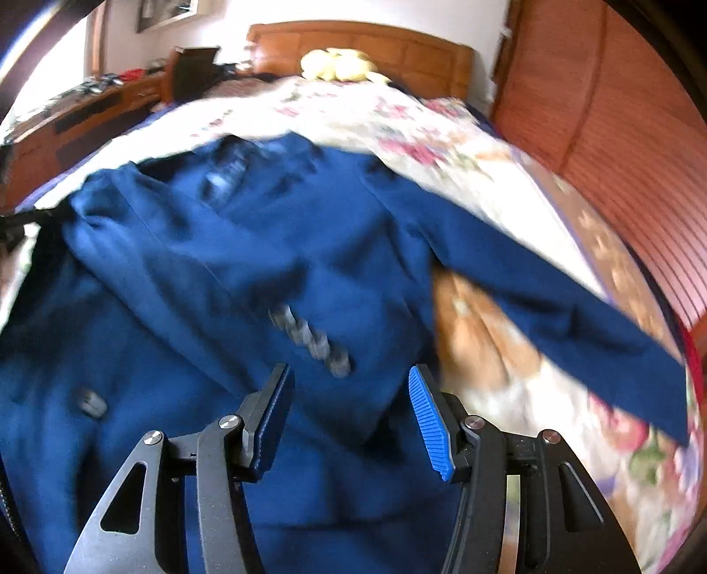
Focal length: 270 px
**What's the 3D distance the surface at (432, 215) to the surface at (320, 397) in centimetres?**
19.5

**Is the surface at (344, 257) more remote from the camera than the surface at (194, 408)? (yes/no)**
yes

**The surface at (396, 123) is how far from the camera in centimetres?**
67.0

**What distance is the surface at (264, 403) from the camera at in centimetres?**
8.0

